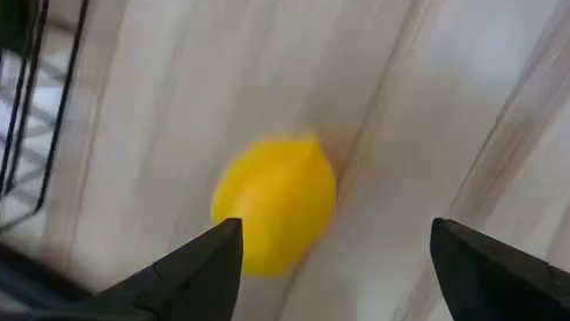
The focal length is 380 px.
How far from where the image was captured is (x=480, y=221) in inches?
6.93

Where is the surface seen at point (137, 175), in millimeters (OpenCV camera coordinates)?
(-86, 9, 223)

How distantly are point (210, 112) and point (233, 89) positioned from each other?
0.060 feet

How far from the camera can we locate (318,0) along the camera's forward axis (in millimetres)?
181

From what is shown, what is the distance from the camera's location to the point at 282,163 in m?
0.159

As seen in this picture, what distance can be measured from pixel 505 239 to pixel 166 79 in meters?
0.193

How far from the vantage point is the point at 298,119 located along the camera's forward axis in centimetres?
19.2

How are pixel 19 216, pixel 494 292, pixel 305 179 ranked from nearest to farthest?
pixel 494 292 → pixel 305 179 → pixel 19 216

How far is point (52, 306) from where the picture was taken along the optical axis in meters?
0.233

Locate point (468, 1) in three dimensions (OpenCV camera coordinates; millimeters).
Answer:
(82, -71, 164)

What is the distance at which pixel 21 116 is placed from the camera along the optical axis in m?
0.238

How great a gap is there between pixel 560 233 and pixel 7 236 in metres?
0.326

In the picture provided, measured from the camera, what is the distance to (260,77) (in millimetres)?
195

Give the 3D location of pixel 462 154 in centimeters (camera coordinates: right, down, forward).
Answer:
(8.5, -0.3, 17.4)

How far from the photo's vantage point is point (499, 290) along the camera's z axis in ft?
0.235

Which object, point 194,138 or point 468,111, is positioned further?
point 194,138

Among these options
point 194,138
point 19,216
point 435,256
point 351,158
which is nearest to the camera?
point 435,256

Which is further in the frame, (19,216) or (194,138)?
(19,216)

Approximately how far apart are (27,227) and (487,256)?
0.275m

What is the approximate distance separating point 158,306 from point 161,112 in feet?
0.550

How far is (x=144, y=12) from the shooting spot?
0.676 feet

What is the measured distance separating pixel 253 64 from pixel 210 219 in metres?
0.089

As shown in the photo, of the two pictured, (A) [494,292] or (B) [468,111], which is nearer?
(A) [494,292]
